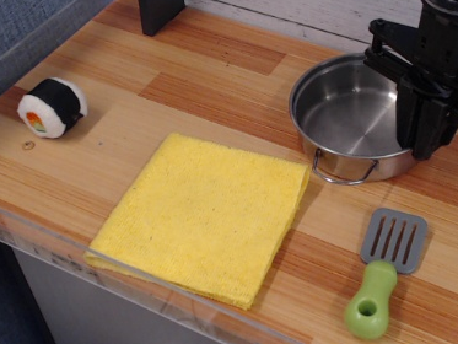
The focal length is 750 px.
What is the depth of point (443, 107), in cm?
41.2
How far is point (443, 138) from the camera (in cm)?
42.7
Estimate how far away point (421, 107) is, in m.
0.447
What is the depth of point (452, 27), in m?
0.384
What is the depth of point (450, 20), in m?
0.383
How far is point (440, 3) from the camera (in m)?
0.374
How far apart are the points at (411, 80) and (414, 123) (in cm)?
3.1
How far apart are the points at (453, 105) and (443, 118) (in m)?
0.010
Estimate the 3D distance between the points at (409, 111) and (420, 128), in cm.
2.6
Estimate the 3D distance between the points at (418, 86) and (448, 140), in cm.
4.8
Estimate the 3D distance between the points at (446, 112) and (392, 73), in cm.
4.8
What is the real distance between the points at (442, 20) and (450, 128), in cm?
6.6
